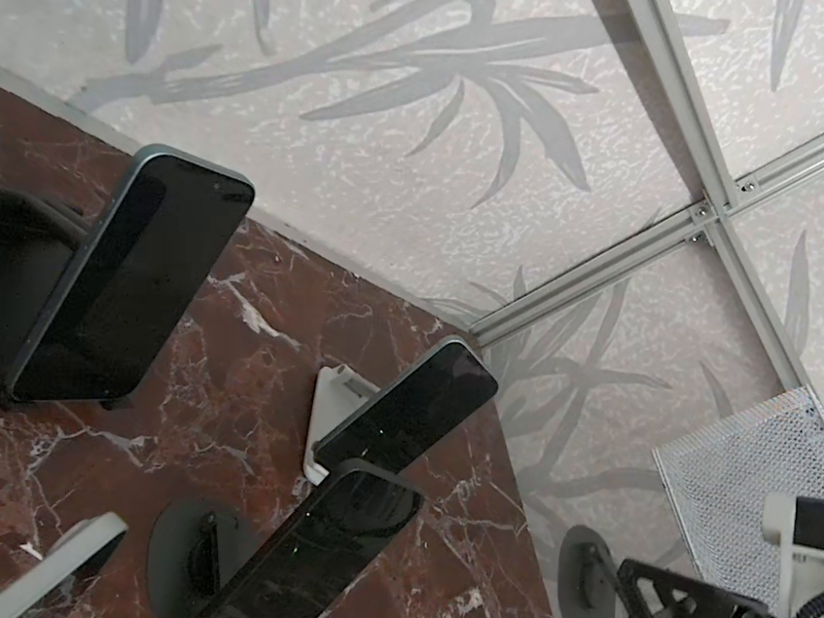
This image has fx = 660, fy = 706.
Operator: To crop the dark phone near <350, 518> out of this picture while leaving the back phone near <143, 262> in, which edge, left or right, should the crop come from?
Robot: right
Operator: Which way should I slide the picture under the crop box to centre the black stand near <201, 542>, left or right?
Robot: right
Operator: If a divider were set up midway between the back phone near <143, 262> and the dark phone near <350, 518>, which compartment would the back phone near <143, 262> end up in, from the camera's view: left or right?
Robot: left
